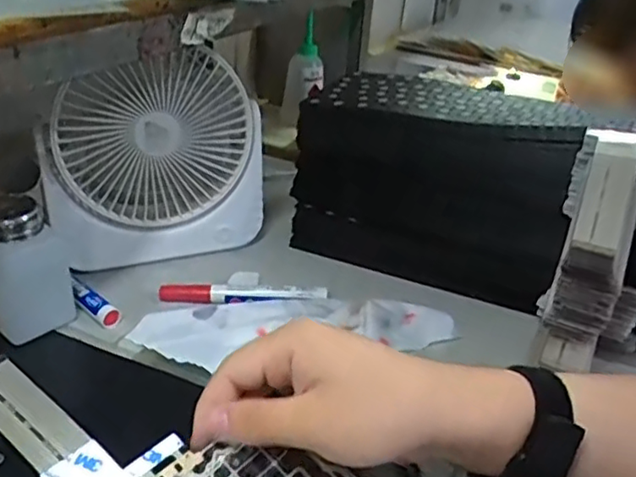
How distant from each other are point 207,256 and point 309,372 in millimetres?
324

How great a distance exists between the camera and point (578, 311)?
0.417 m

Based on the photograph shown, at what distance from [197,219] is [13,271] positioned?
0.558 feet

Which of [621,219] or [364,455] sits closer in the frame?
[364,455]

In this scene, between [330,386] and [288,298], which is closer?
[330,386]

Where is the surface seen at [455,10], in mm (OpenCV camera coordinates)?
(367, -609, 1675)

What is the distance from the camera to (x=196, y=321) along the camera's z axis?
501mm

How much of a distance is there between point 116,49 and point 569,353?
0.350 m

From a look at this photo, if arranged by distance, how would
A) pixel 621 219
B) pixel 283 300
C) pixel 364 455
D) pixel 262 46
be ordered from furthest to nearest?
pixel 262 46, pixel 283 300, pixel 621 219, pixel 364 455

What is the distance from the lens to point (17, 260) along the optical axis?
1.498 feet

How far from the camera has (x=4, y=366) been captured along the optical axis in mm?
336

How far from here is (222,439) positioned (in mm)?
310

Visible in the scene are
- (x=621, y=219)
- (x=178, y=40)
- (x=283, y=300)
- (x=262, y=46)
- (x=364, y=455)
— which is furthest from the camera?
(x=262, y=46)

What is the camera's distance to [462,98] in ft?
1.900

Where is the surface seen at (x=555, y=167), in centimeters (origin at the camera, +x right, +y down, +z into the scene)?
(19.4, -5.8, 51.1)

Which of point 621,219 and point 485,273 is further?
point 485,273

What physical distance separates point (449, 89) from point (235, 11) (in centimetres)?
22.9

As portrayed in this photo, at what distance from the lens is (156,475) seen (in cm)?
29.2

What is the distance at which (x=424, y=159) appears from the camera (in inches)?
21.27

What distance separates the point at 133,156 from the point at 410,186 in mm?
240

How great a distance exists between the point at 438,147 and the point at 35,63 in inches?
13.07

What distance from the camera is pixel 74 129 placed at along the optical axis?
50.6cm

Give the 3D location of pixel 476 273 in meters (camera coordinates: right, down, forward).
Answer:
(0.140, 0.031, 0.555)
